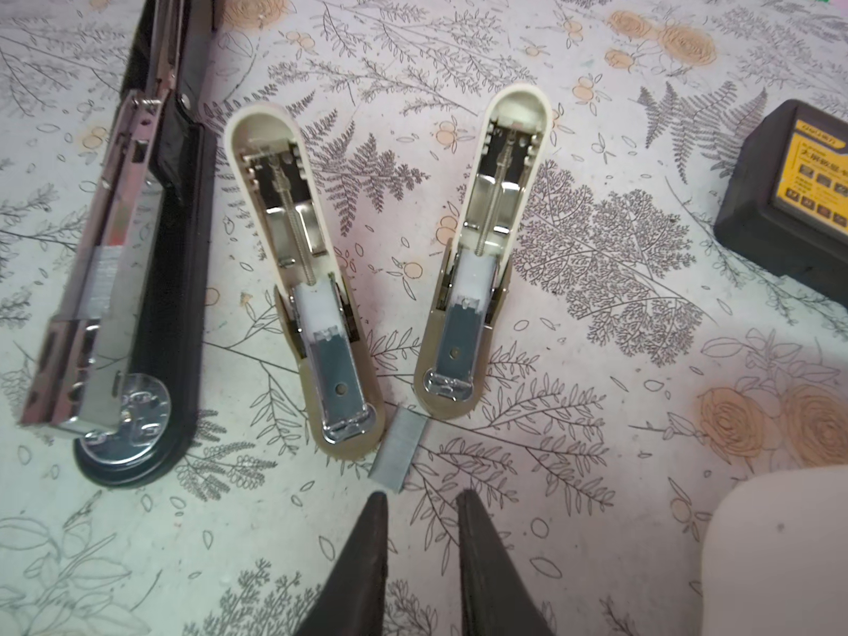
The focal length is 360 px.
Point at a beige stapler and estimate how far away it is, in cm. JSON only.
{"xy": [265, 147], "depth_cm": 10.5}
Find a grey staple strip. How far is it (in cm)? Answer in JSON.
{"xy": [392, 462], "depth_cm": 13.3}
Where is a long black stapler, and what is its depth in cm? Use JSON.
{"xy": [113, 394], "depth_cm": 10.8}
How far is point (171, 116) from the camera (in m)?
0.15
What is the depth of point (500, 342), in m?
0.15
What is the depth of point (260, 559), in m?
0.12
